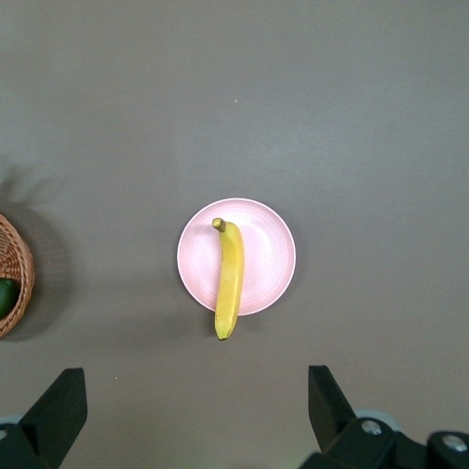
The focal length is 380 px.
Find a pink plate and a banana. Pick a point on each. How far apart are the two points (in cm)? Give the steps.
Pink plate: at (269, 241), depth ≈ 64.1 cm
Banana: at (232, 243), depth ≈ 58.6 cm
Gap across the image ≈ 6.4 cm
Depth gap = 64.1 - 58.6 = 5.5 cm
Distance = √(gap across the image² + depth gap²) = √(6.4² + 5.5²) = 8.4 cm
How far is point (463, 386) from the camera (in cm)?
66.0
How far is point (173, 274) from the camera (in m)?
0.656
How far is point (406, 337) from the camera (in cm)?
65.6
